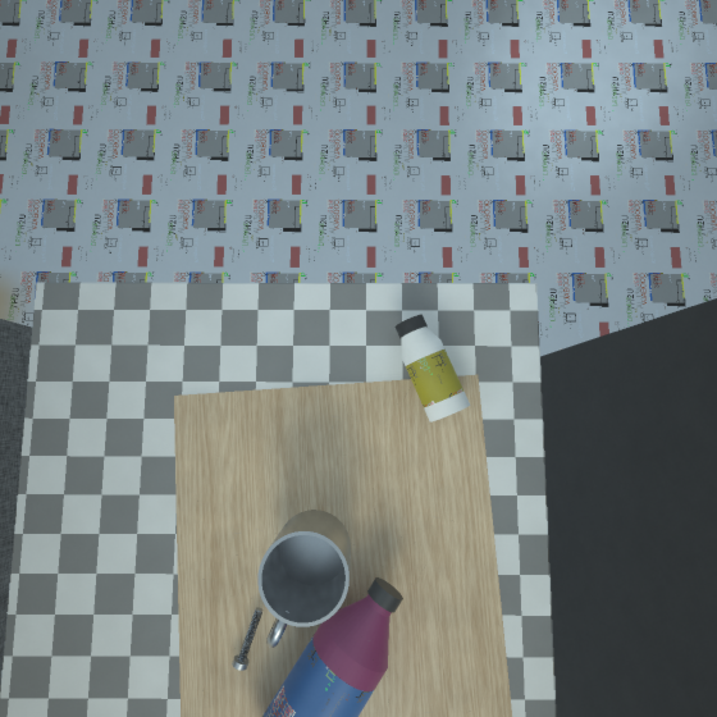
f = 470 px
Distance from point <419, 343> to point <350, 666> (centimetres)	28.2
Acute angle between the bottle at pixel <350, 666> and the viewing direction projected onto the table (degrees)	34
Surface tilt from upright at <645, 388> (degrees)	0
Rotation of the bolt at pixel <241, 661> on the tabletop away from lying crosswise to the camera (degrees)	71
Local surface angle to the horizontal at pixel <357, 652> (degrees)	31
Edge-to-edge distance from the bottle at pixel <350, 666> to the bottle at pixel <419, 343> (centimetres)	15.2
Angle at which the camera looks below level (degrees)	83
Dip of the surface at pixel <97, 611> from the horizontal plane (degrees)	0
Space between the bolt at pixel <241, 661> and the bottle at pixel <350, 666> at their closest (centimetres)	3.7
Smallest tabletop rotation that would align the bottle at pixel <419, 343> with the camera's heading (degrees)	23
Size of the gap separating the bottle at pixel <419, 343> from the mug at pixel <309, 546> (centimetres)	13.2
